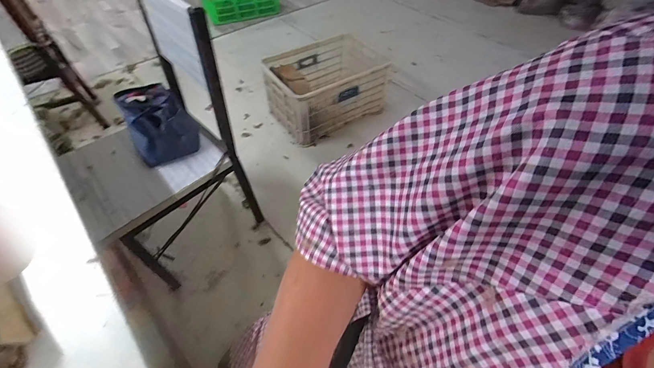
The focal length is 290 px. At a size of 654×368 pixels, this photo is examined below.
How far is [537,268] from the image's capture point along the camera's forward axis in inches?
6.60

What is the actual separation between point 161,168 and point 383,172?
810mm

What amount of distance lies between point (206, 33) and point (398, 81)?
1.392 metres

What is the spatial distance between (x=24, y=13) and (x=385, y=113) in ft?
5.378

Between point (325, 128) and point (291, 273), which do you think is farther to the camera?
point (325, 128)

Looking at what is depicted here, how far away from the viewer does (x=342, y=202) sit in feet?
0.807

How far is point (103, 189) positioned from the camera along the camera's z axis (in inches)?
32.36

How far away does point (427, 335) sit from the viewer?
23.7 cm

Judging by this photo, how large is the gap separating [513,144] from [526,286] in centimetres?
8.8

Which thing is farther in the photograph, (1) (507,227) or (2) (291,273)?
(2) (291,273)

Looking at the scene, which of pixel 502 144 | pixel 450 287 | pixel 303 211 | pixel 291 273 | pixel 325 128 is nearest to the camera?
pixel 502 144

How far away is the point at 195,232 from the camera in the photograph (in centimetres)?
114.4

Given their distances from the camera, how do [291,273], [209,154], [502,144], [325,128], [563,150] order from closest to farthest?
1. [563,150]
2. [502,144]
3. [291,273]
4. [209,154]
5. [325,128]

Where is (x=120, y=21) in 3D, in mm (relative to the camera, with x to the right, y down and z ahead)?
(-1554, -1221, 2166)

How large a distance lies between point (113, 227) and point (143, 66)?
1.523 m

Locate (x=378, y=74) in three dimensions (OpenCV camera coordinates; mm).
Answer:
(249, -532, 1396)

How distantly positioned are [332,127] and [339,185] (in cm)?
126.2

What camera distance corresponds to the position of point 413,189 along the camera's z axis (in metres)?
0.208

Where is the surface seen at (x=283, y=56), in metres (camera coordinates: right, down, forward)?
(-0.228, -0.665, 1.505)

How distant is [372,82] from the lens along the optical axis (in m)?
1.420

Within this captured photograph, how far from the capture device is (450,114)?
197 millimetres

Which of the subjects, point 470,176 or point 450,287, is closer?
point 470,176

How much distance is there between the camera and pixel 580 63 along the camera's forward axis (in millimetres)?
143
